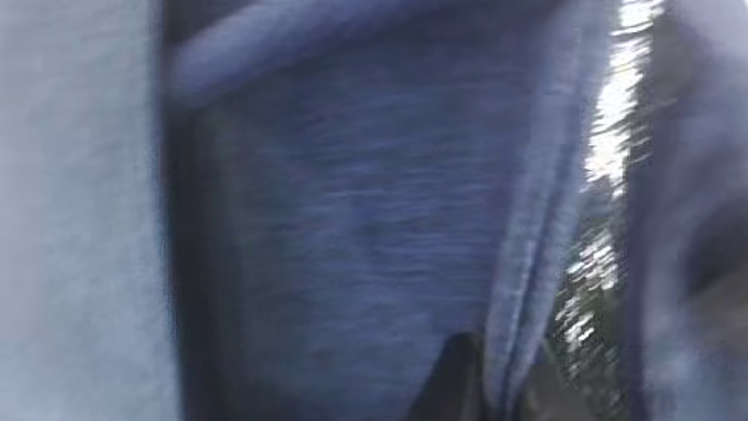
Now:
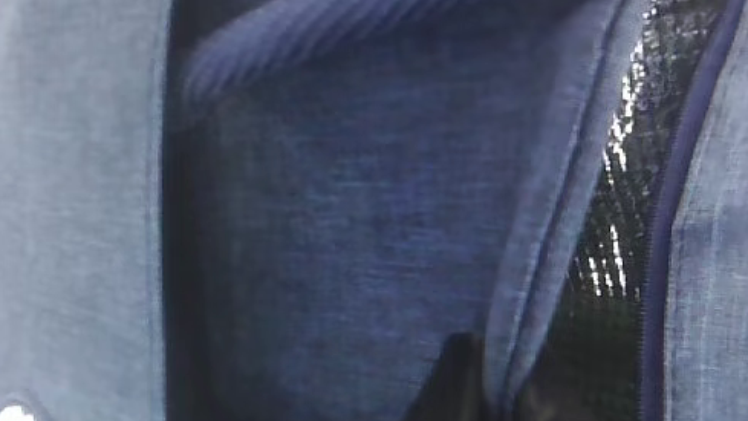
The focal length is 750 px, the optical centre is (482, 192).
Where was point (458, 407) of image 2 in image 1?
on the gripper
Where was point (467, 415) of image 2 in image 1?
on the gripper
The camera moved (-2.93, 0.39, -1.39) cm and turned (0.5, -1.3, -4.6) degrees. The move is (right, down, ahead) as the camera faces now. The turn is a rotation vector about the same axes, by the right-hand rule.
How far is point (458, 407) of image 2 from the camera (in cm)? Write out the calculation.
In image 1: it moves with the camera, so can't triangulate
Depth ≈ 9.2 cm
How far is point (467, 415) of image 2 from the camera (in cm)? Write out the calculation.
In image 1: it moves with the camera, so can't triangulate
Depth ≈ 9.1 cm
